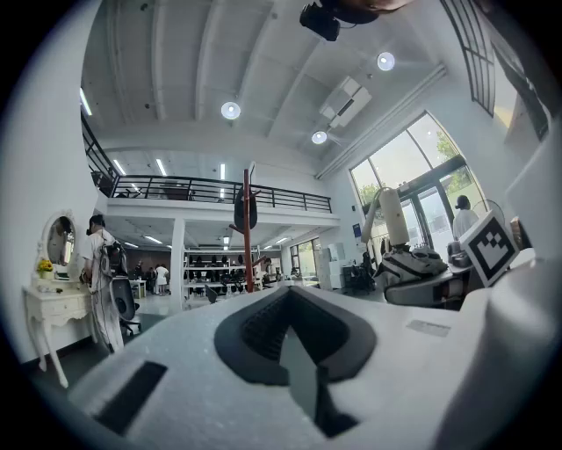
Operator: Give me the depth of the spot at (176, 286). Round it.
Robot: 2.46 m
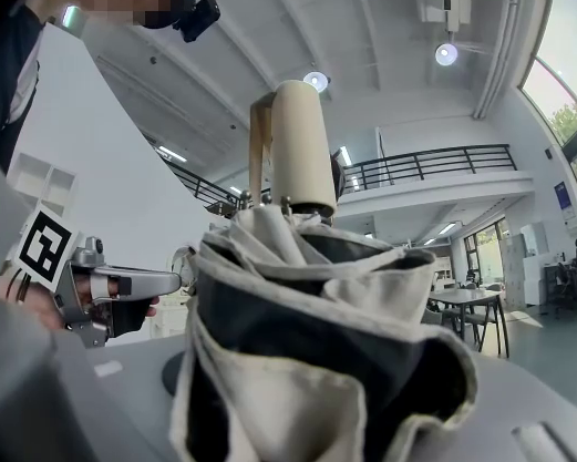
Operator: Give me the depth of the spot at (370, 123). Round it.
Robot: 3.91 m
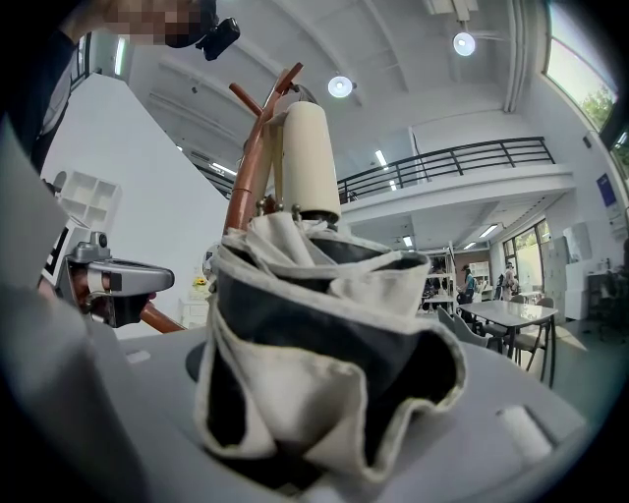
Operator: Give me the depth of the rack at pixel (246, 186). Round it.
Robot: 0.18 m
